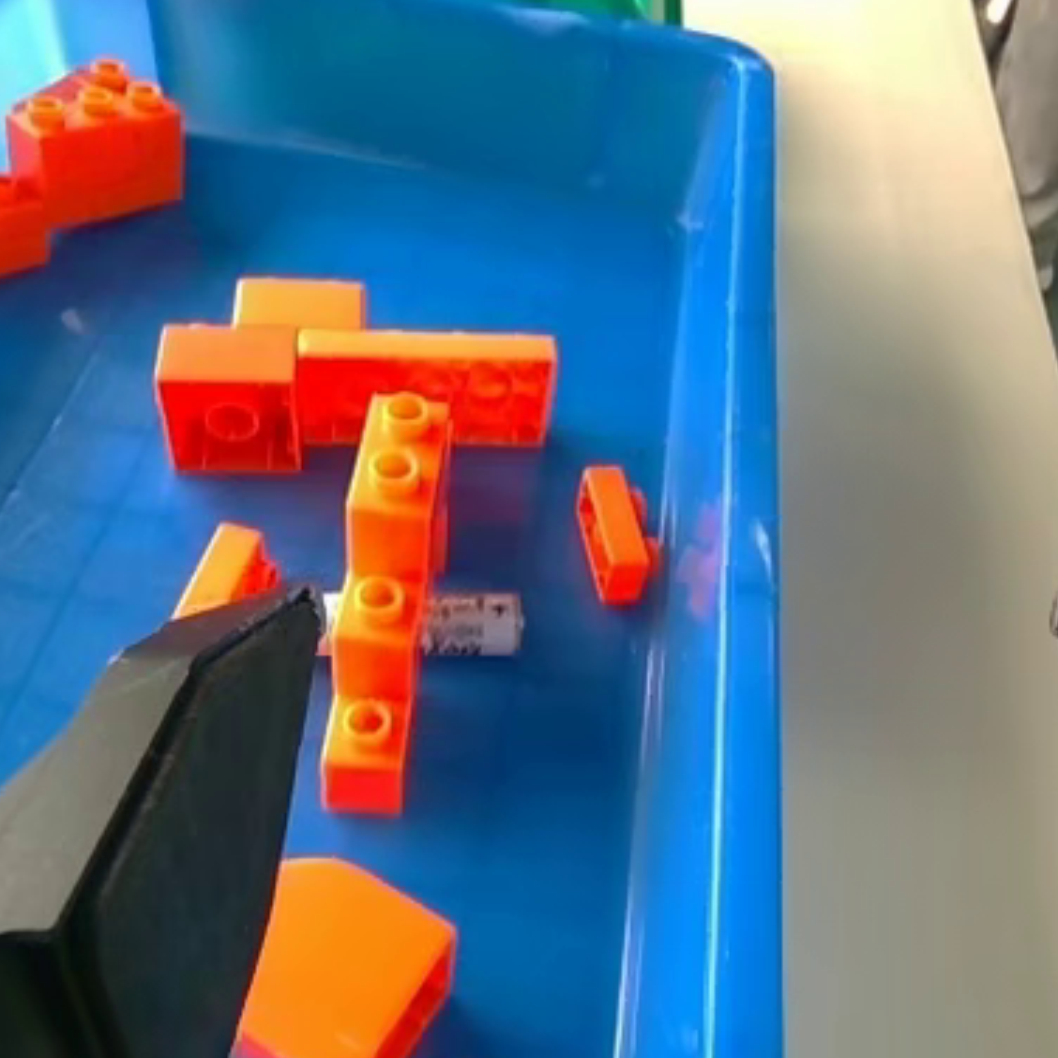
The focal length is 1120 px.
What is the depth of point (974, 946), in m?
0.21
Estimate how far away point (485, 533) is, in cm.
25.2
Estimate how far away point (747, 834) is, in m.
0.16
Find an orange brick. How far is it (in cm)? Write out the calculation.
Location: (499, 381)
Edge pixels: (298, 386), (552, 390)
Span in the image = √((552 - 298)² + (390 - 386)²) = 254 px
Actual span ≈ 5.7 cm
Depth = focal length × actual span / span in the image = 1120 × 5.7 / 254 = 25.1 cm
